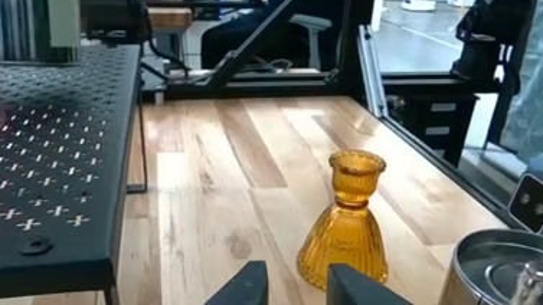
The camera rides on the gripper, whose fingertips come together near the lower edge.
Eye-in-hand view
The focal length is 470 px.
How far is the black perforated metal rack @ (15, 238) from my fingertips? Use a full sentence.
The black perforated metal rack lies roughly 9.8 cm from the fingertips.
